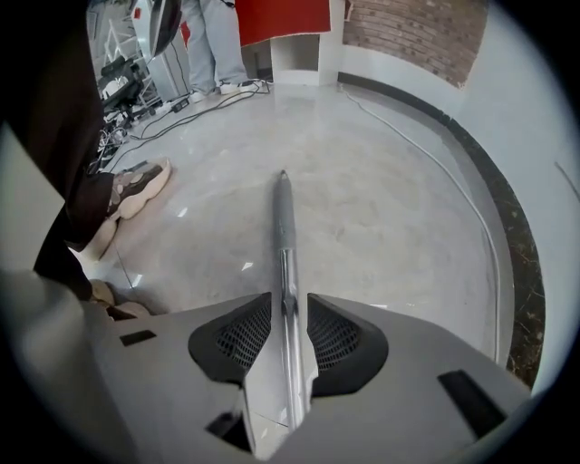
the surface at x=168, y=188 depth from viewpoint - 20 cm
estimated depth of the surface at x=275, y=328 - 11 cm
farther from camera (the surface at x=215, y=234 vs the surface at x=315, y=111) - The surface at x=315, y=111
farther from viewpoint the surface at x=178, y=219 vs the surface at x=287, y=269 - The surface at x=178, y=219
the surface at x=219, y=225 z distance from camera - 16 cm
